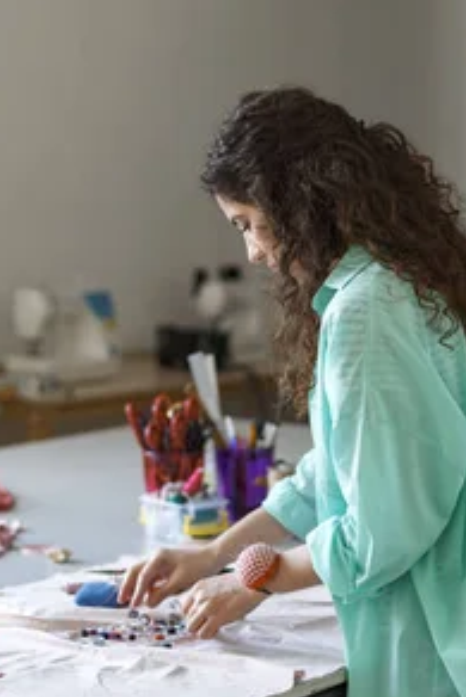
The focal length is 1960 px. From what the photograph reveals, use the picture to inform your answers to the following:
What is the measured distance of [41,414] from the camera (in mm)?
6063

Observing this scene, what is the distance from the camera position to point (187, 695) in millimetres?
2328

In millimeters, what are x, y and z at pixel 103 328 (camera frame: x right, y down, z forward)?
(-422, -67, 6416)

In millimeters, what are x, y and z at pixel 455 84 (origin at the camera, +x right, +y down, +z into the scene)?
(1025, -1218, 8953)

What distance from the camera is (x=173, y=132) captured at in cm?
747

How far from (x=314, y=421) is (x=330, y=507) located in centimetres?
11

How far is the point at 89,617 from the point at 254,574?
0.28m

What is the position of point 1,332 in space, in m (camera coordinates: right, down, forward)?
(-0.80, -0.05, 6.75)

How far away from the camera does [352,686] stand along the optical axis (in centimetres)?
240

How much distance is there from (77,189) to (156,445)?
12.0 ft

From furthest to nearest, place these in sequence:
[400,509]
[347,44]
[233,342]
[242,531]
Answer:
1. [347,44]
2. [233,342]
3. [242,531]
4. [400,509]

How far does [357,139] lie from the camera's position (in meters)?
2.38

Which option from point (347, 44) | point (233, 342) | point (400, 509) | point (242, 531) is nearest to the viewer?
point (400, 509)

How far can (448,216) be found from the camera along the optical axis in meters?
2.43

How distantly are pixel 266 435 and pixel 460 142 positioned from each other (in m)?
5.61

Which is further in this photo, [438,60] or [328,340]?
[438,60]

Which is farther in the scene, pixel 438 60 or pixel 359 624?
pixel 438 60

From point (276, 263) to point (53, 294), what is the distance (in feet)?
13.3

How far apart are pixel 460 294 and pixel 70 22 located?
191 inches

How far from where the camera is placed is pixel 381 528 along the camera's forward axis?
2.27 m

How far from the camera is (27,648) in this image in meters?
2.54

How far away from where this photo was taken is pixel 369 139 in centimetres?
240
